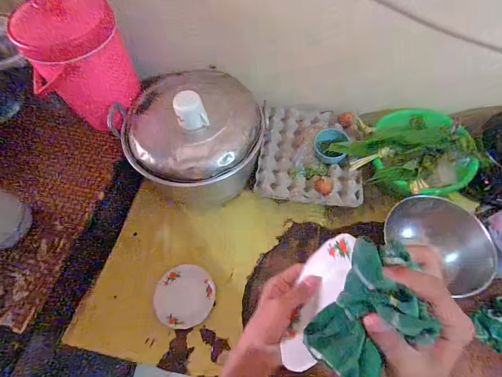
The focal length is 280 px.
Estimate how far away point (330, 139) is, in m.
0.787
